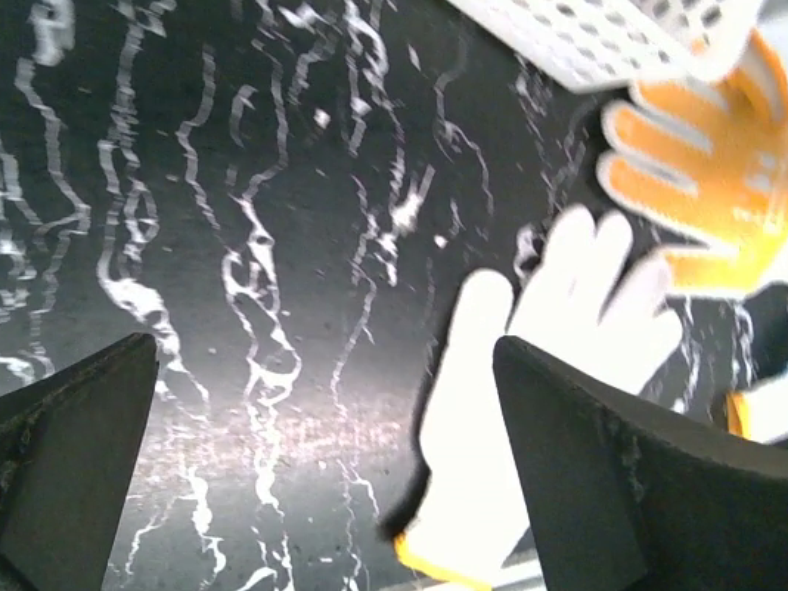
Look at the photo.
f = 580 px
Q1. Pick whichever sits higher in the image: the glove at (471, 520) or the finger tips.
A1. The finger tips are higher in the image.

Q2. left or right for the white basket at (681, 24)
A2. Looks like right.

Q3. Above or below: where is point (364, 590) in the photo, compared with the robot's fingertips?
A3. Point (364, 590) appears below the robot's fingertips in the photo.

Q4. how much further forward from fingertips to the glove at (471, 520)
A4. Still 21 mm.

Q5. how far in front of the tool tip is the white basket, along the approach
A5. The white basket is 192 mm ahead.

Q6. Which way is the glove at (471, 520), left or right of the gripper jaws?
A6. I'd say right.

